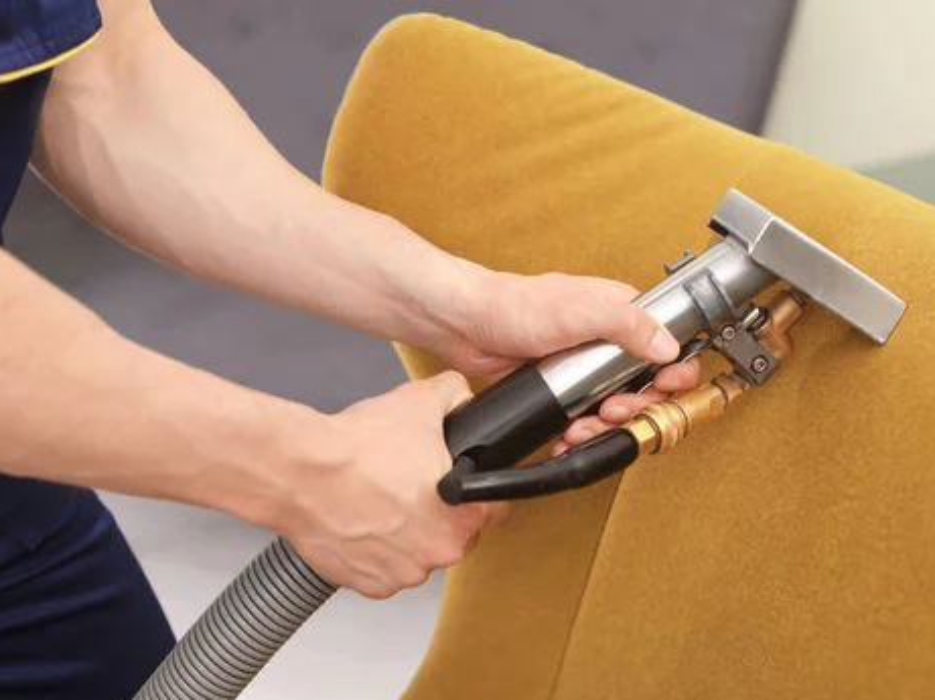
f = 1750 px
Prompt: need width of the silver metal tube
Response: 1.4 in

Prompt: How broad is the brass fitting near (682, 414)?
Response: 0.8 in

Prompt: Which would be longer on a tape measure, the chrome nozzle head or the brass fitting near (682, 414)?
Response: the chrome nozzle head

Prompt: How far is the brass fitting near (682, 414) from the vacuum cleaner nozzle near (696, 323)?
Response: 2.1 in

